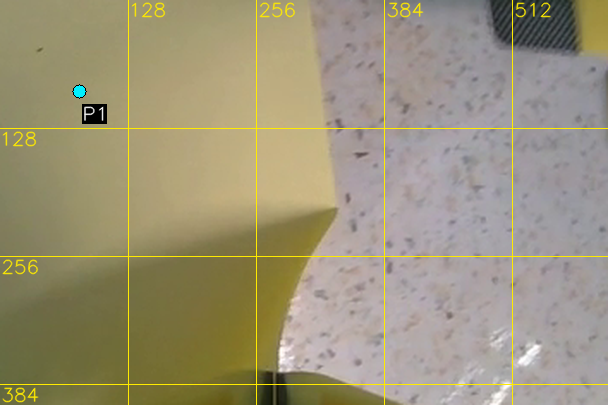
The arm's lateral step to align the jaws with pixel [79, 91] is 39 mm left.
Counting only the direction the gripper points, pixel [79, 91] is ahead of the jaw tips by 54 mm.
